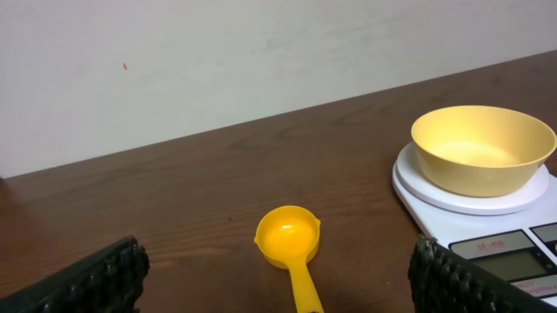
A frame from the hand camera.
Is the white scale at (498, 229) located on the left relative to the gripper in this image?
No
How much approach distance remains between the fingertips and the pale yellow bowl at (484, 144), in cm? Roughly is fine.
22
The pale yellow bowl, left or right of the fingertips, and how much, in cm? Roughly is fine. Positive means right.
23
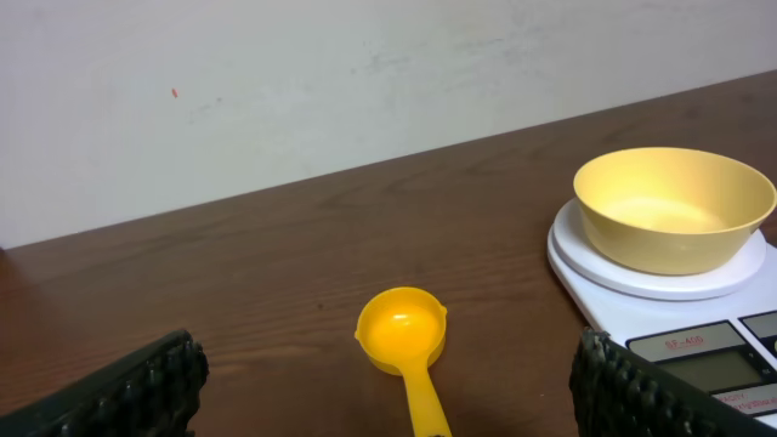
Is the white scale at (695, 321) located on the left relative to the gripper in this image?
No
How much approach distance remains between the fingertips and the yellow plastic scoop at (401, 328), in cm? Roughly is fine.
17
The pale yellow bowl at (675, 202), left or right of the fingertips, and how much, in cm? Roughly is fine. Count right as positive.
23
